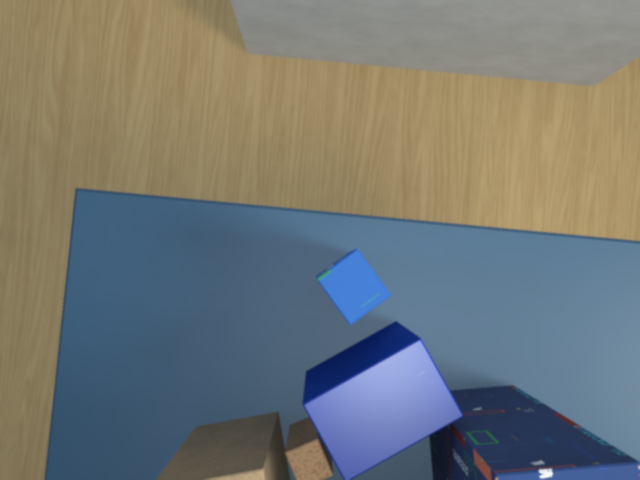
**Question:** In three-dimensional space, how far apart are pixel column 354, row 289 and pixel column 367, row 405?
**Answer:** roughly 2.3 in

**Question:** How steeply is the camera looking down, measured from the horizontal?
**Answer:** roughly 88°

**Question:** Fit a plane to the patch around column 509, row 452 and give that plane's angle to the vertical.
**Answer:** roughly 0°

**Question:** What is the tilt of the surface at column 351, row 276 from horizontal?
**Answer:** roughly 0°

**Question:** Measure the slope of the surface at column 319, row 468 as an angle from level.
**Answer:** roughly 0°

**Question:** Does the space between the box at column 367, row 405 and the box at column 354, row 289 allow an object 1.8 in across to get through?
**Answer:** nope

